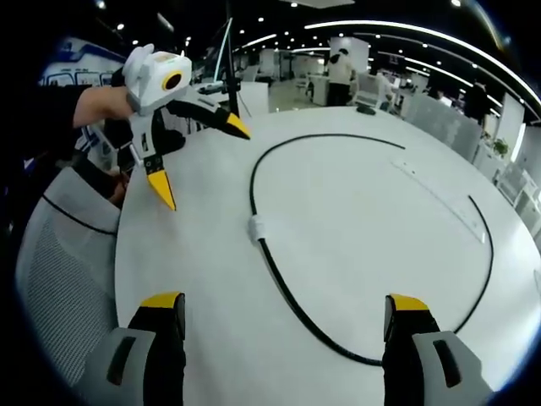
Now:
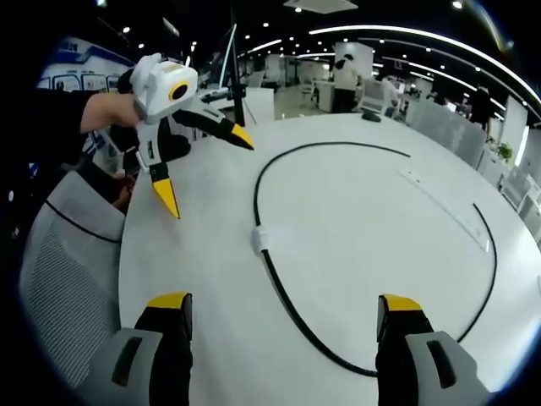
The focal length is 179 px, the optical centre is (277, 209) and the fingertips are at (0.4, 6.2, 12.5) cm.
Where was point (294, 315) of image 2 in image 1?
[295, 307]
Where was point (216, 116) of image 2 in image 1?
[211, 105]
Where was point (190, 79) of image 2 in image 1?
[184, 69]
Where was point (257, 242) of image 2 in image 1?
[254, 232]
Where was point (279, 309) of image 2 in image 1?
[278, 300]
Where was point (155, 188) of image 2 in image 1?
[150, 180]
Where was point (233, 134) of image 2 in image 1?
[229, 124]
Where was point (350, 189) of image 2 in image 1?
[345, 179]
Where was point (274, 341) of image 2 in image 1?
[274, 333]
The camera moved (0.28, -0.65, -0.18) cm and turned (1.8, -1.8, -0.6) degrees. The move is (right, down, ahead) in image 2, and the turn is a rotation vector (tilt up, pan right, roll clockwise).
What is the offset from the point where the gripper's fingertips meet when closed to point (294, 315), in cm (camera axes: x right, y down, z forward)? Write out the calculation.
In image 1: (295, 307)
Lens distortion: too large to triangulate
Depth by eye ≈ 15.2 cm
Right of the camera ≈ 1.7 cm
Down from the camera ≈ 10.3 cm
From the fingertips = (right, down, depth) - fingertips = (1.7, 10.3, 15.2) - (0.4, 6.2, 12.5) = (1.3, 4.1, 2.7) cm
Between the fingers? no
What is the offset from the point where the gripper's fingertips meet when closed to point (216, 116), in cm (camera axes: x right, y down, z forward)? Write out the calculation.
In image 1: (211, 105)
Lens distortion: too large to triangulate
Depth by eye ≈ 23.1 cm
Right of the camera ≈ -9.1 cm
Down from the camera ≈ -14.0 cm
From the fingertips = (right, down, depth) - fingertips = (-9.1, -14.0, 23.1) - (0.4, 6.2, 12.5) = (-9.5, -20.2, 10.6) cm
Between the fingers? no
